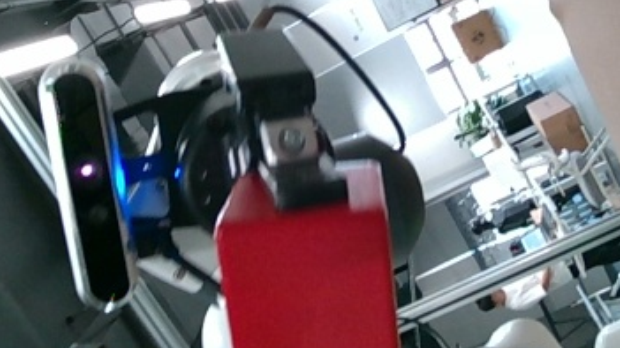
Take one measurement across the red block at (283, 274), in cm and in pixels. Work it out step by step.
Physical span ~ 6.0 cm
Edges: (224, 281), (390, 263)
Span in the image = sqrt((390 - 224)**2 + (281 - 263)**2) = 167 px
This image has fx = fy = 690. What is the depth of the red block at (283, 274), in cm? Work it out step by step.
Depth = focal length * physical span / span in the image = 690 * 6.0 / 167 = 24.8 cm
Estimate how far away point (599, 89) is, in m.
1.39
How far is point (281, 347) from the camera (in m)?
0.25
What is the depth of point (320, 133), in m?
0.28
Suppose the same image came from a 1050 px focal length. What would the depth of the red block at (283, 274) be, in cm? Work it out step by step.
Depth = focal length * physical span / span in the image = 1050 * 6.0 / 167 = 37.7 cm
